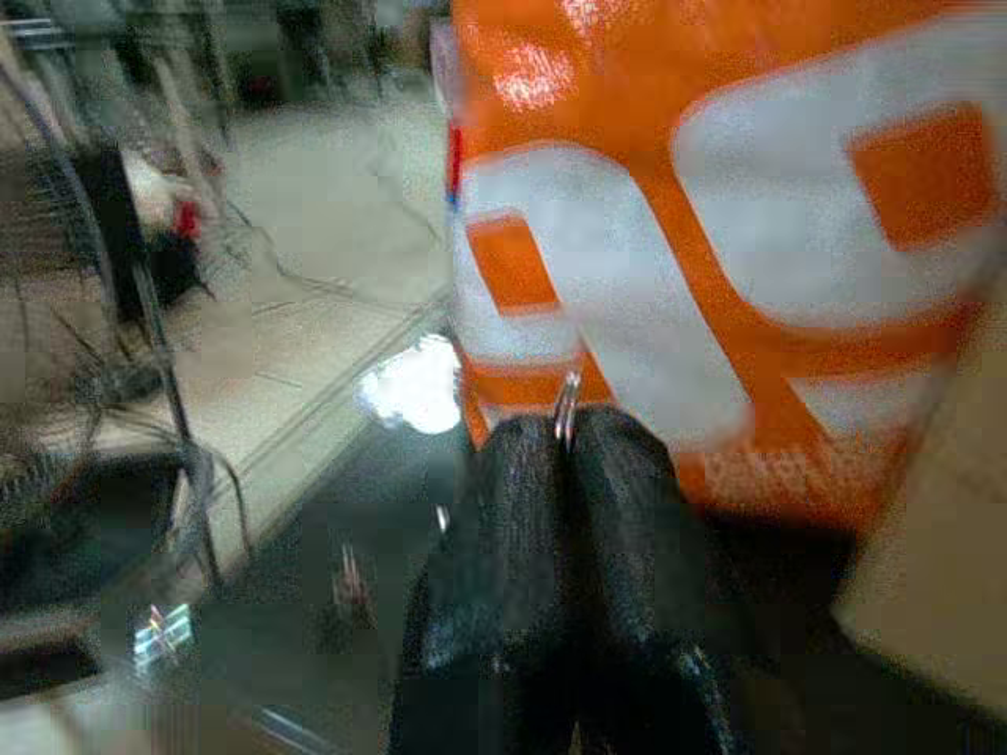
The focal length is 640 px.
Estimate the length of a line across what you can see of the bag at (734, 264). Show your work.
True size ~ 22.4 cm
Edge pixels: (455, 264), (988, 264)
Apparent size = 988 - 455 = 533 px
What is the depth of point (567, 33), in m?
0.249
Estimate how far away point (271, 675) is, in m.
0.327
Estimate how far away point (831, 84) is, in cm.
21.1
